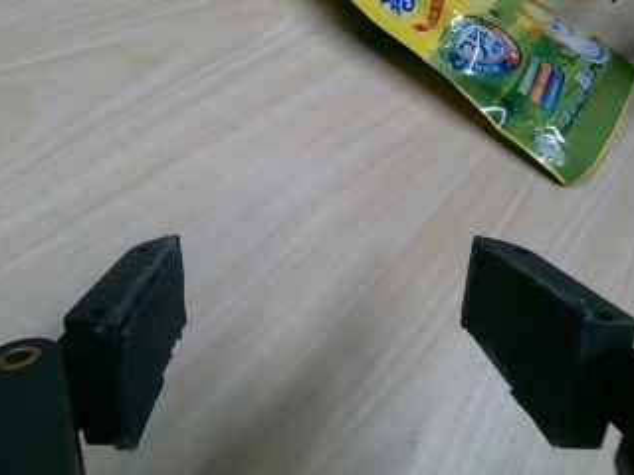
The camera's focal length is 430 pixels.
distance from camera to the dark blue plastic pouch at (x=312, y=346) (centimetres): Not in frame
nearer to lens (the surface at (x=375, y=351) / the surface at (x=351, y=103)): surface at (x=375, y=351)
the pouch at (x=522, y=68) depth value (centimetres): 22.3
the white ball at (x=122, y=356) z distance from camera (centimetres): Not found
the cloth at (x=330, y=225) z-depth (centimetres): Cloth not found
